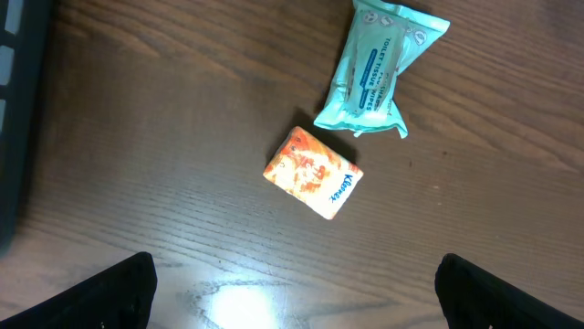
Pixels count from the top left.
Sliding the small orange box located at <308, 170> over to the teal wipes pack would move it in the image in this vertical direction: up.
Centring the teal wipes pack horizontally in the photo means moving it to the left.
